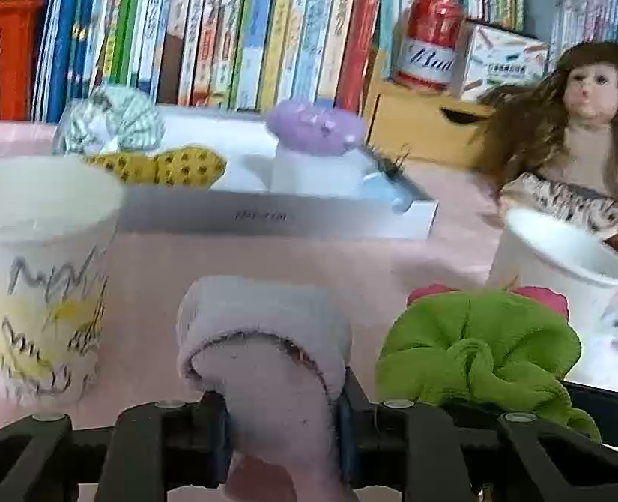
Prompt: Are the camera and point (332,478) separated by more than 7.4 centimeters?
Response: Yes

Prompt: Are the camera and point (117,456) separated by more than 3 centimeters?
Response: Yes

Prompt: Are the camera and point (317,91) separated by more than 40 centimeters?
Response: Yes

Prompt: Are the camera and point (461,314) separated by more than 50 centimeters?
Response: No

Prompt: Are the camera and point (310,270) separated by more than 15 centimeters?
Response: Yes

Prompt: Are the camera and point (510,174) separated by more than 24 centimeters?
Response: Yes

